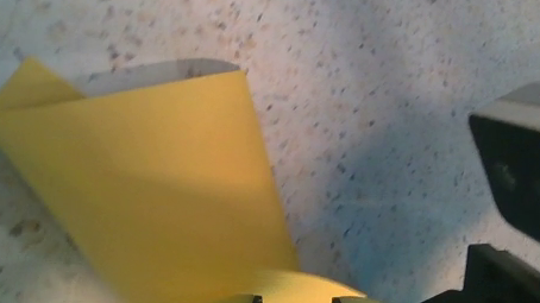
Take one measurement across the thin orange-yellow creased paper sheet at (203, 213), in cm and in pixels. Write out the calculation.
Real span ≈ 5.8 cm
Endpoints: (111, 286), (267, 163)
Apparent span = √((267 − 111)² + (286 − 163)²) = 199 px
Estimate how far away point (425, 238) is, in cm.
22.1
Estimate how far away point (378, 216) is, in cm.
19.4
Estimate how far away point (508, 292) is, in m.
0.15
